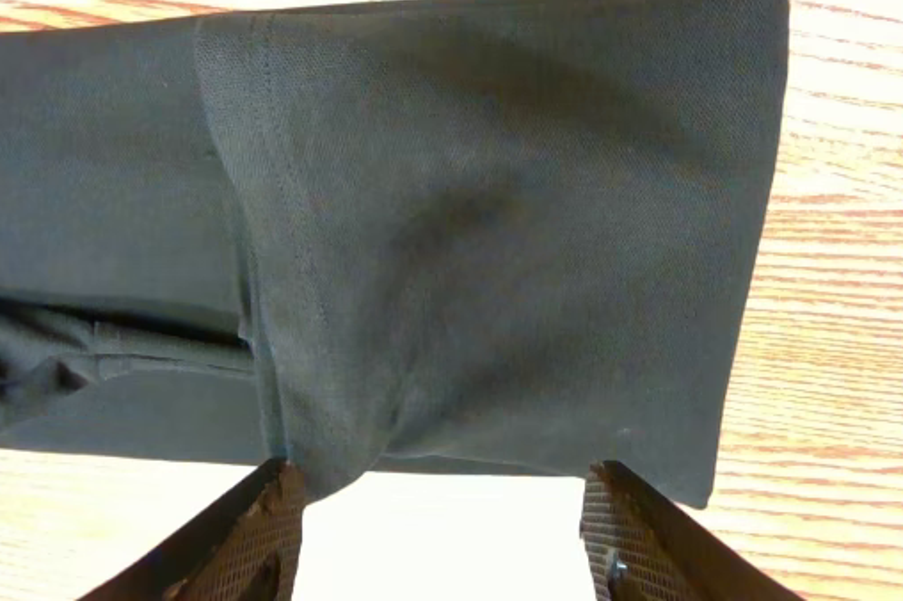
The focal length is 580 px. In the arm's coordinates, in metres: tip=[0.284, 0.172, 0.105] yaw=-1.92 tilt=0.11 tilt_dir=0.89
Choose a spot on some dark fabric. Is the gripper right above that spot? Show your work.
Dark fabric: pixel (420, 194)
Where the gripper would land: (476, 256)
Offset right in the picture ≈ -0.019 m
Offset up in the picture ≈ 0.022 m
Picture right, in the arm's axes = (cos(yaw), sin(yaw)) = (cos(-1.92), sin(-1.92)) = (-0.342, -0.940)
Picture up, in the arm's axes = (-sin(yaw), cos(yaw)) = (0.940, -0.342)
Move = offset right × picture right + offset up × picture up = -0.019 × (-0.342, -0.940) + 0.022 × (0.940, -0.342) = (0.027, 0.010) m
Goal = tip + move = (0.284, 0.172) + (0.027, 0.010) = (0.311, 0.182) m
Distance to move = √(0.027² + 0.010²) = 0.029 m
Lined up (within 0.02 m)? 0.029 ≥ 0.02, so no
